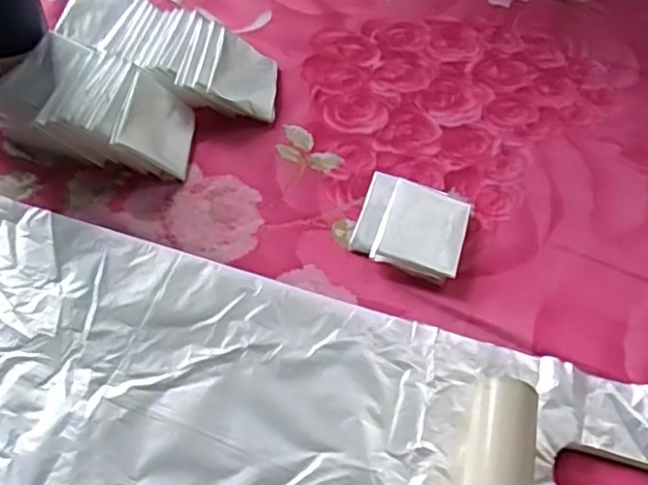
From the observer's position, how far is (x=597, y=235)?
518 mm

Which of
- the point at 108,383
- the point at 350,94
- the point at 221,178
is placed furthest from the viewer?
the point at 350,94

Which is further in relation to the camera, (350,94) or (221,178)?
(350,94)

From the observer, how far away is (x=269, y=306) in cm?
45.4

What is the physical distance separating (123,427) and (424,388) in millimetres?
192

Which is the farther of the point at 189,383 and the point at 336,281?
the point at 336,281

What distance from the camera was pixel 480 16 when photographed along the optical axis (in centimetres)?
70.1

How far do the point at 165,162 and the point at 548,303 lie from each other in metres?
0.32

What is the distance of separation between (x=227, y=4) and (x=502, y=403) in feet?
1.65

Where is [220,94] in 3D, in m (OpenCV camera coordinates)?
(-0.089, -0.127, 0.547)

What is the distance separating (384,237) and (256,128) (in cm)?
16.6

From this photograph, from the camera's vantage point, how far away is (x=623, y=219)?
0.53 metres

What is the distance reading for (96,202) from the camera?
0.50m

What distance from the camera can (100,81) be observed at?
1.709 feet

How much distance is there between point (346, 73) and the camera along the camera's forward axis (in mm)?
624

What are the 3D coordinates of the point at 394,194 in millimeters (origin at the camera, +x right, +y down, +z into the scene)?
(58, -39, 518)

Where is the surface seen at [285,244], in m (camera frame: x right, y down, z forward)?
(-0.030, 0.002, 0.494)

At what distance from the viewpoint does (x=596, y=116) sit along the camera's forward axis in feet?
2.01

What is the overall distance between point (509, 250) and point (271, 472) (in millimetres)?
253

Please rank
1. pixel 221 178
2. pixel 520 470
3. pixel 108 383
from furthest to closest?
pixel 221 178 > pixel 108 383 > pixel 520 470

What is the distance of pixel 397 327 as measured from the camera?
0.45m

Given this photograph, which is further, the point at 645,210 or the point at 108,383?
the point at 645,210

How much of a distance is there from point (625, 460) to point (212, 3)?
1.875ft
